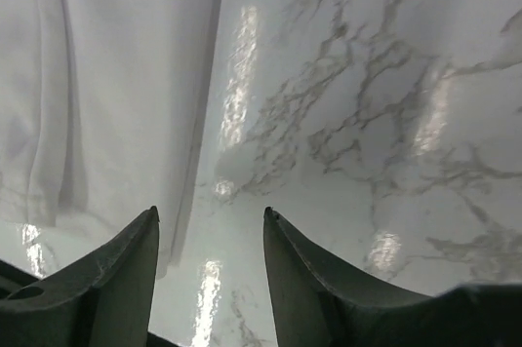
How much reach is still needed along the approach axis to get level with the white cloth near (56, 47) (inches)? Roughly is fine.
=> 3 inches.
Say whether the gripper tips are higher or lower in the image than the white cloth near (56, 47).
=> Lower.
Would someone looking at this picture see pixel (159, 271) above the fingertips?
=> Nope.
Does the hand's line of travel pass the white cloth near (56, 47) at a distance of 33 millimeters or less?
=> Nope.
